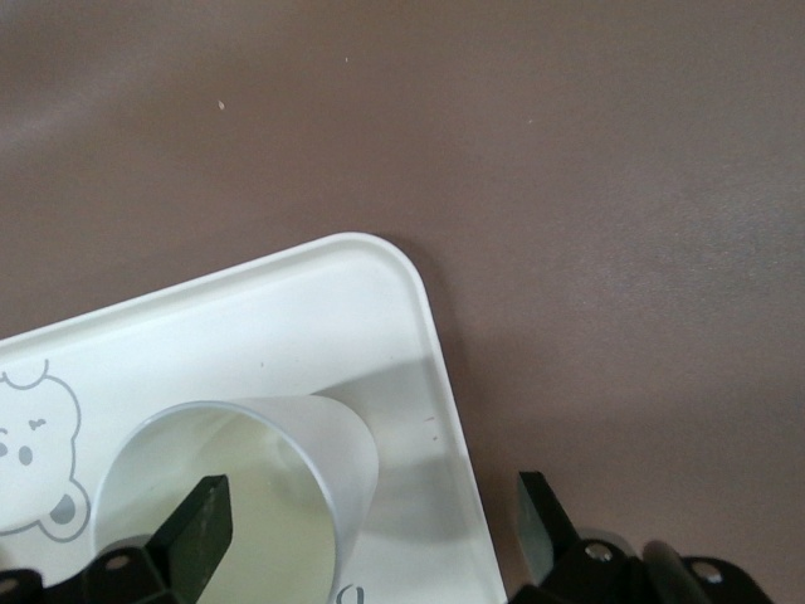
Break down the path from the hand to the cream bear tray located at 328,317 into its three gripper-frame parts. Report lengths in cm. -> 2.3 centimeters to the left, then 4.7 centimeters up, then 5.9 centimeters forward
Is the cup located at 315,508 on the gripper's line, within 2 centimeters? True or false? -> false
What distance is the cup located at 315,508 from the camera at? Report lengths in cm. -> roughly 21.1 centimeters
